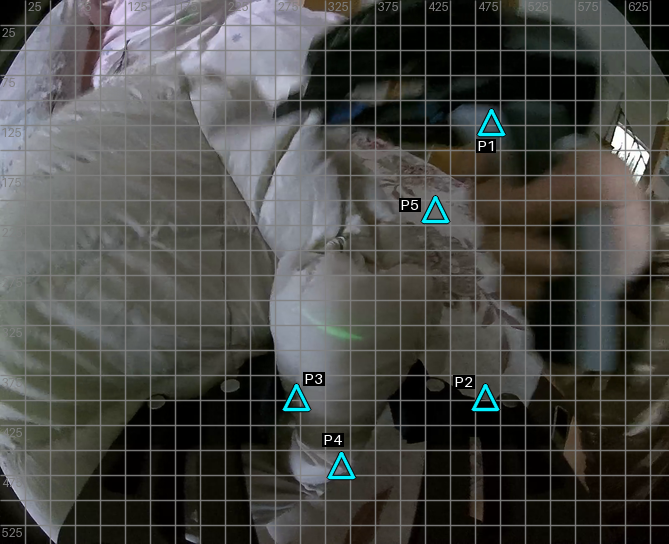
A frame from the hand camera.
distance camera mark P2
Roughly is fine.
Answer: 0.14 metres or so.
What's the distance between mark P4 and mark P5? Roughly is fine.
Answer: Around 0.37 metres.
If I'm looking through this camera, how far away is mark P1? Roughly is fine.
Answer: It's about 0.08 metres away.
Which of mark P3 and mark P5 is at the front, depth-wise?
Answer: The closer one is mark P3.
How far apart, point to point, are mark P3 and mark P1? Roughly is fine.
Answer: About 0.13 metres apart.
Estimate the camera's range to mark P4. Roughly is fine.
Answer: Somewhere near 0.08 metres.
